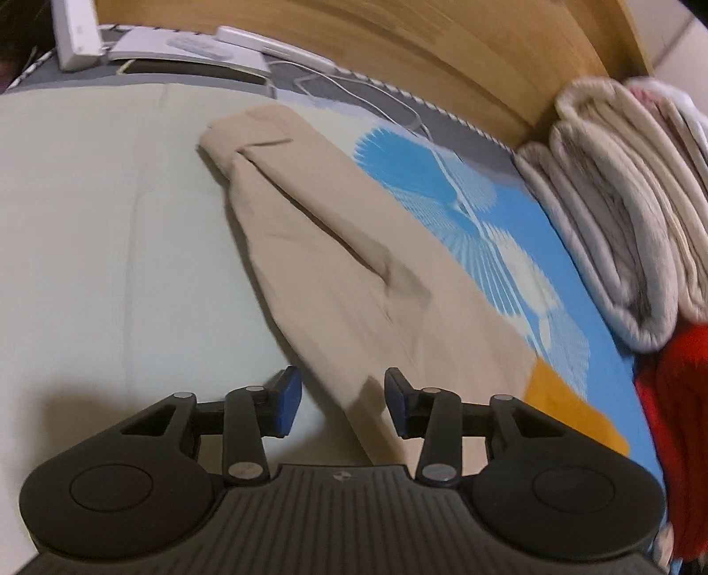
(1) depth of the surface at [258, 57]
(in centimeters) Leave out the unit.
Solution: 38.0
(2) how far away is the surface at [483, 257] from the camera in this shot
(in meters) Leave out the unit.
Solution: 0.345
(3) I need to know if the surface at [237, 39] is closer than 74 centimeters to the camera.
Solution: Yes
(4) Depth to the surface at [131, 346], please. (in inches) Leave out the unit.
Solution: 5.0
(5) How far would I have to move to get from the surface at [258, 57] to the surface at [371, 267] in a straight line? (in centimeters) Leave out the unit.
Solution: 39.3
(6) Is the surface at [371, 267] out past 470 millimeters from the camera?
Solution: No
